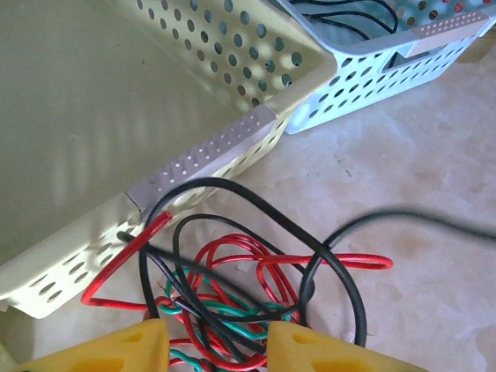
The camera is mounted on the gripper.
Pushing the perforated cream plastic basket seen at 77,99 from its left side in the image, would it travel toward the edge or the middle of the photo? the middle
Which side edge, right or left, could the perforated cream plastic basket seen at 77,99 reach with the shorter sideways trip? left
